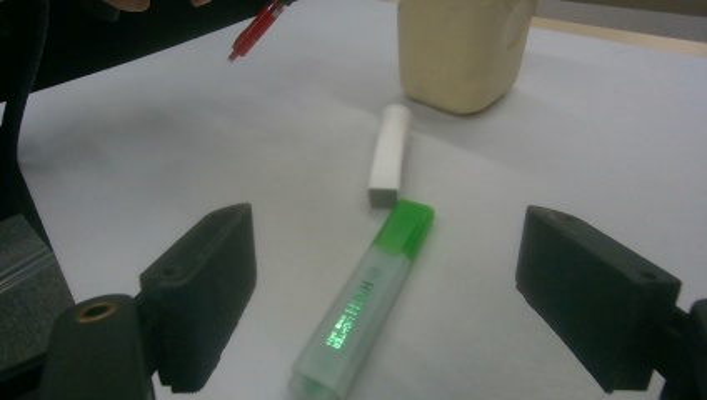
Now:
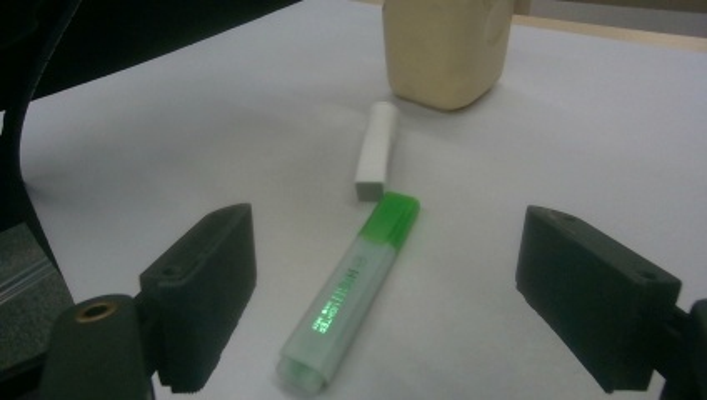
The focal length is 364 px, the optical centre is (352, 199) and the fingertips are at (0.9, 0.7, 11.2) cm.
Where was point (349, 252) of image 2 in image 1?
[362, 262]
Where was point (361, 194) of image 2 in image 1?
[373, 200]
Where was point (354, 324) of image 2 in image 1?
[368, 338]
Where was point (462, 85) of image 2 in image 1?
[477, 90]
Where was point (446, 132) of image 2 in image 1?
[459, 137]
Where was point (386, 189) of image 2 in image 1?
[399, 196]
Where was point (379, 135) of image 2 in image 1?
[392, 140]
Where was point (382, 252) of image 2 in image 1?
[397, 263]
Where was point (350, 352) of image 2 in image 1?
[364, 367]
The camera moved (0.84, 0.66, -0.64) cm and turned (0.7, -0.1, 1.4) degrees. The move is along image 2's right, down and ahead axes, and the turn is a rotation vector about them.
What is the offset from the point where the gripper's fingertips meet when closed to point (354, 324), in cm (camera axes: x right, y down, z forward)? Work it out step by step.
In image 1: (368, 338)
Lens distortion: small
Without the rotation = (368, 338) rotated by (-0.7, 0.1, -1.4) degrees = (372, 343)
Disparity in y = 343 - 324 = 19 px
Pixels from centre = 343 - 199 = 144 px
Depth = (focal length * move down - pixels from centre * move ahead) / disparity = (364 * 0.66 - 144 * (-0.64)) / 19 = (240.24 - (-92.16)) / 19 = 332.4 / 19 = 17.5 cm
Right of the camera = (x - centre x) * depth / focal length = (354 - 352) * 17.5 / 364 = 0.1 cm
Down from the camera = (y - centre y) * depth / focal length = (324 - 199) * 17.5 / 364 = 6.0 cm
From the fingertips = (right, down, depth) - fingertips = (0.1, 6.0, 17.5) - (0.9, 0.7, 11.2) = (-0.8, 5.3, 6.3) cm
Between the fingers? no
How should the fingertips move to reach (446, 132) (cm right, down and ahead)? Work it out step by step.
In image 1: (459, 137)
Lens distortion: small, but there's too little parallax to triangulate reliably
Estimated depth: about 28.9 cm
Right of the camera = (x - centre x) * depth / focal length = (446 - 352) * 28.9 / 364 = 7.5 cm
Down from the camera = (y - centre y) * depth / focal length = (132 - 199) * 28.9 / 364 = -5.3 cm
From the fingertips = (right, down, depth) - fingertips = (7.5, -5.3, 28.9) - (0.9, 0.7, 11.2) = (6.6, -6.0, 17.7) cm
Between the fingers? no
